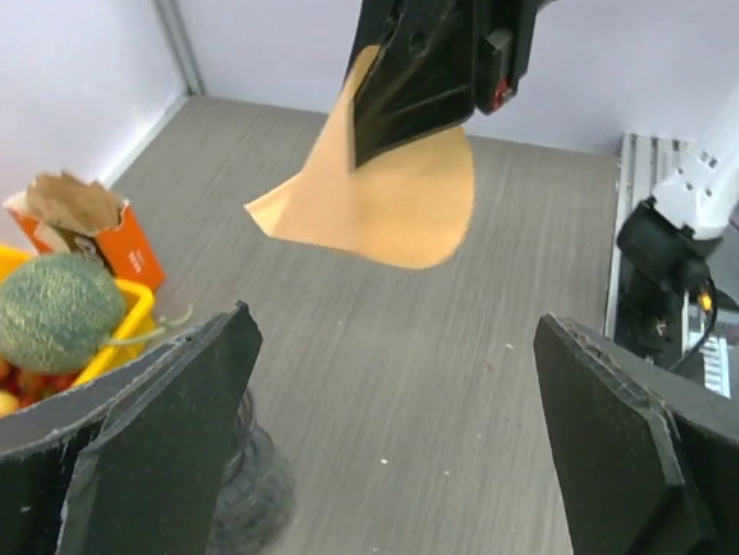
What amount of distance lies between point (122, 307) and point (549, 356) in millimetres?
575

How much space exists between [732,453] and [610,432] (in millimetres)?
36

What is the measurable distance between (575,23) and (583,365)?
2.518 ft

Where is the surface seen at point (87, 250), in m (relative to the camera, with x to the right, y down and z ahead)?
(-0.306, -0.030, 0.666)

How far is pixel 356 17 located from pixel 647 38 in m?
0.400

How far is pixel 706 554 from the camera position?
70 mm

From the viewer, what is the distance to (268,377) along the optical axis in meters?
0.660

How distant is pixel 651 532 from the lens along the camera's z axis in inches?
3.30

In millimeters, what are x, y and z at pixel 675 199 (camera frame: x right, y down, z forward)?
(287, -73, 538)

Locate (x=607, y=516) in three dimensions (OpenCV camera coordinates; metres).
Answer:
(0.041, 0.041, 0.100)

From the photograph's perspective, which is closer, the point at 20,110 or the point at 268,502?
the point at 268,502

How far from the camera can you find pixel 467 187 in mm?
277

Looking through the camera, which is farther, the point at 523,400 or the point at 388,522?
the point at 523,400

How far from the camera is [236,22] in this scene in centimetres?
92.2

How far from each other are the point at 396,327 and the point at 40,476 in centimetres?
62.3

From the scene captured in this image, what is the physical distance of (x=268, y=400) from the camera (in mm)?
643

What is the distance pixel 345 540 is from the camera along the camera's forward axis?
54.7 cm

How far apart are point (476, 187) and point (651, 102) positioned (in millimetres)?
279

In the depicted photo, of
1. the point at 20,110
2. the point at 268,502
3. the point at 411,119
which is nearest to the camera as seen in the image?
the point at 411,119

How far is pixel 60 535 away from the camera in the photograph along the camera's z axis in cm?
7.1

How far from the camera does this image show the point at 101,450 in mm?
80

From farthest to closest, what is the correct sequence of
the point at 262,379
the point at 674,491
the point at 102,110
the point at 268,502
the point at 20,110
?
1. the point at 102,110
2. the point at 20,110
3. the point at 262,379
4. the point at 268,502
5. the point at 674,491

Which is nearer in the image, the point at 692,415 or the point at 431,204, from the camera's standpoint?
the point at 692,415
